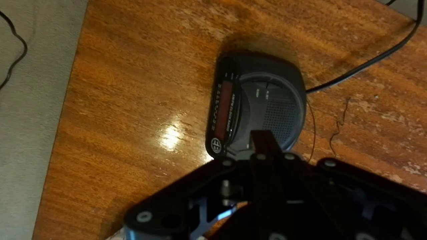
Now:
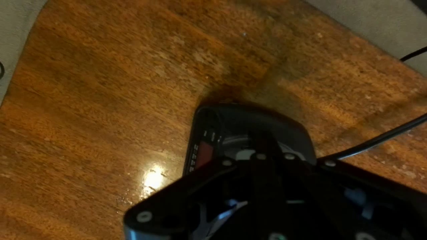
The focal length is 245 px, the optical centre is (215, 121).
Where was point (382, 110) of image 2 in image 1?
[357, 37]
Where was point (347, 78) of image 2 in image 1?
[328, 14]
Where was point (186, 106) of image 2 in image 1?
[207, 49]
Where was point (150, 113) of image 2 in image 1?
[181, 57]
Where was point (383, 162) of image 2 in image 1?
[358, 79]
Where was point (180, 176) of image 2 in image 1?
[207, 103]
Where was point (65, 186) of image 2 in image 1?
[126, 117]
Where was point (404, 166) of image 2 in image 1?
[375, 80]
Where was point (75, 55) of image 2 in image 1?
[122, 18]
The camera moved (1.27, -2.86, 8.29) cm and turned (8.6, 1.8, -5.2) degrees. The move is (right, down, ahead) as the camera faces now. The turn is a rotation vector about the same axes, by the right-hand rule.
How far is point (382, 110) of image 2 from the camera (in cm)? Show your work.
Match in image 1: (357, 37)
Lens distortion: small
Corrected for the turn = (357, 37) rotated by (-8.6, -1.8, 5.2) degrees = (347, 89)
Parallax in x = 347 - 382 = -35 px
Pixels from centre = 347 - 215 = 132 px
Depth = (focal length * move right - pixels from centre * move ahead) / parallax = (245 * 1.27 - 132 * 8.29) / (-35) = (311.15 - 1094.28) / (-35) = -783.13 / (-35) = 22.4 cm
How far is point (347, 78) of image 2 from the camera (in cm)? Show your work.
Match in image 1: (328, 14)
Lens distortion: small
Corrected for the turn = (328, 14) rotated by (-8.6, -1.8, 5.2) degrees = (321, 66)
Parallax in x = 321 - 347 = -26 px
Pixels from centre = 321 - 215 = 106 px
Depth = (focal length * move right - pixels from centre * move ahead) / parallax = (245 * 1.27 - 106 * 8.29) / (-26) = (311.15 - 878.74) / (-26) = -567.59 / (-26) = 21.8 cm
